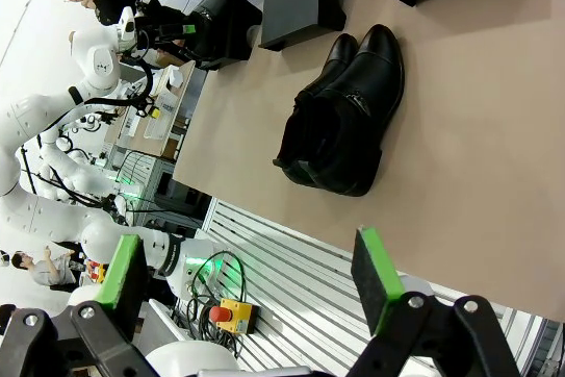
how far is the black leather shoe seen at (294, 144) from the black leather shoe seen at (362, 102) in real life 12.0 cm.
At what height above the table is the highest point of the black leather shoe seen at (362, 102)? 9.4 cm.
